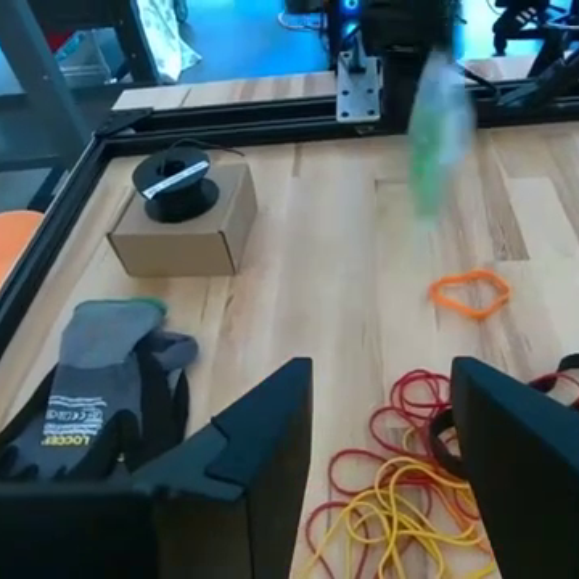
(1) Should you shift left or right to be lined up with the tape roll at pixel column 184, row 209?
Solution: Left, that's it.
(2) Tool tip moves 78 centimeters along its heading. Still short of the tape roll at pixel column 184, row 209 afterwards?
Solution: no
